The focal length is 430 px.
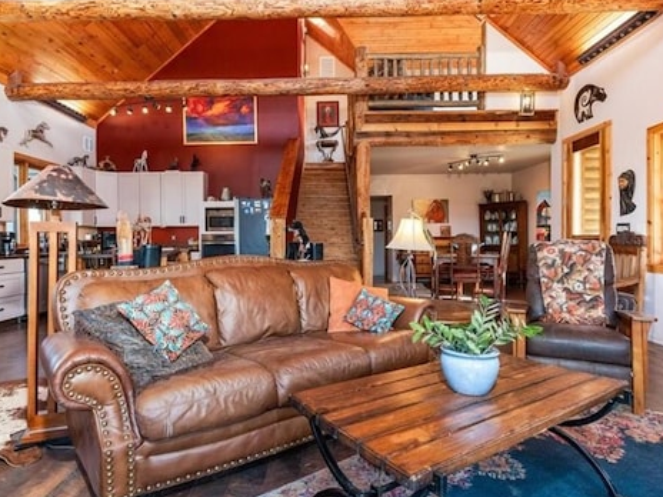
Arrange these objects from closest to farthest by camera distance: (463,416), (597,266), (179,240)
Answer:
(463,416), (597,266), (179,240)

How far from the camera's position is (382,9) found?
3586mm

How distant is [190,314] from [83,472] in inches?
32.4

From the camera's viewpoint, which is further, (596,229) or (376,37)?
(376,37)

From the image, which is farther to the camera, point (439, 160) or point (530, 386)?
point (439, 160)

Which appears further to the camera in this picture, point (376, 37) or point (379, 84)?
point (376, 37)

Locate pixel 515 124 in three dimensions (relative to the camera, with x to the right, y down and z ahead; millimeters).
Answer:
(2525, -1714, 6063)

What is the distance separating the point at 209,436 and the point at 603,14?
5572 millimetres

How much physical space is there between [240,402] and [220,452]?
0.23 m

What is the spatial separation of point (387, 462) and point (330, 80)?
470cm

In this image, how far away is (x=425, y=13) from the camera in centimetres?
365

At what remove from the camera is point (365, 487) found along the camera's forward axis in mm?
1897

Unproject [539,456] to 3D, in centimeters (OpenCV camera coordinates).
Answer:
(99, 100, 215)

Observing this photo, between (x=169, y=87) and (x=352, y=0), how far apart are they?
270cm

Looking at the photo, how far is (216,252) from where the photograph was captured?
696cm

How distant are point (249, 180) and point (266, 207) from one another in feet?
4.26

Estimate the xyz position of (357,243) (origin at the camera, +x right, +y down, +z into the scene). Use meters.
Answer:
(0.35, -0.07, 5.94)

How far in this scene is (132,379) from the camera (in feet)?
5.93

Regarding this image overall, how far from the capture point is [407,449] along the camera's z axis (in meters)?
1.29

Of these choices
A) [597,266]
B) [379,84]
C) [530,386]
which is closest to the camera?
[530,386]

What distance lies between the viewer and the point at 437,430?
55.9 inches

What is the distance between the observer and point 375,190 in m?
9.61

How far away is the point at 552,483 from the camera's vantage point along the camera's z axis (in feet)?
6.34
